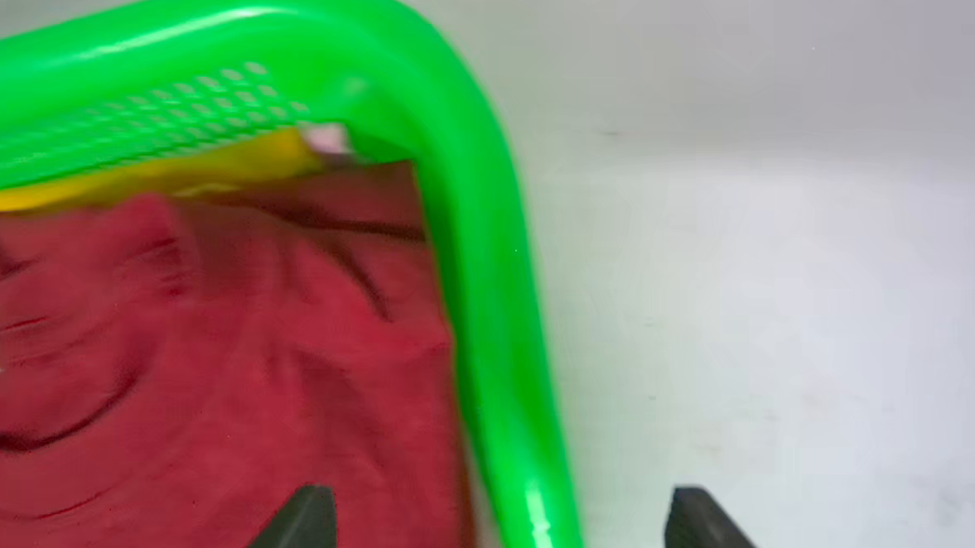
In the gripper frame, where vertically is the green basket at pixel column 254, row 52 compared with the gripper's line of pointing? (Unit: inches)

Up by 2.1 inches

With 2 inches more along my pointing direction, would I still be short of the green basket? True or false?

True

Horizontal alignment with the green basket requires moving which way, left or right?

Left

